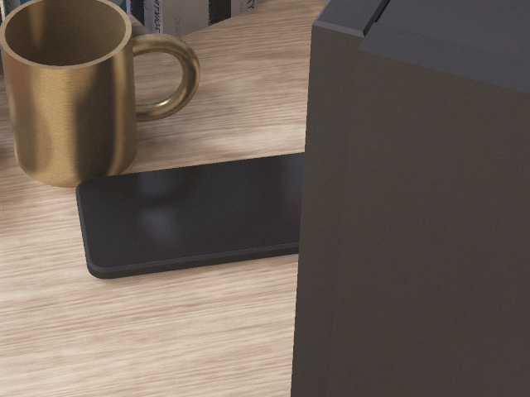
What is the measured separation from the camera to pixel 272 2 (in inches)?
33.58

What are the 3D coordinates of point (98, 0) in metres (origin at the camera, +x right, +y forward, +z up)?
(-0.090, 0.708, 0.107)

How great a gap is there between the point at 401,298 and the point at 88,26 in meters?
0.40

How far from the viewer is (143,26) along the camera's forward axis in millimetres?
829

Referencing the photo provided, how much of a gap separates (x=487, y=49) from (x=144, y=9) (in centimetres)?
52.2

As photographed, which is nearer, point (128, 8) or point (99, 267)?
point (99, 267)

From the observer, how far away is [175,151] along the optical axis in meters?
0.74

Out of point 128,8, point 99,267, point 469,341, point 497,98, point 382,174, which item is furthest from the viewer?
point 128,8

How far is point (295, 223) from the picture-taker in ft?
2.25

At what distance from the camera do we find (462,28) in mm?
326

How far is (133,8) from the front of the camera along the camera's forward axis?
0.83 metres

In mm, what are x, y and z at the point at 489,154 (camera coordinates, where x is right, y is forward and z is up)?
(55, 322, 11)

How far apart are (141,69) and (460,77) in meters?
0.50

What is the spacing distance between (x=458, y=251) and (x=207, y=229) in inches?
13.58

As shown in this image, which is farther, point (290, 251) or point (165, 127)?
point (165, 127)

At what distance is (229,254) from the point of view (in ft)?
2.20

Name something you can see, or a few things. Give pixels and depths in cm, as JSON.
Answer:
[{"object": "mug", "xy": [85, 99], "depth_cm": 67.7}]

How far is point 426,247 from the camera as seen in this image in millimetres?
350
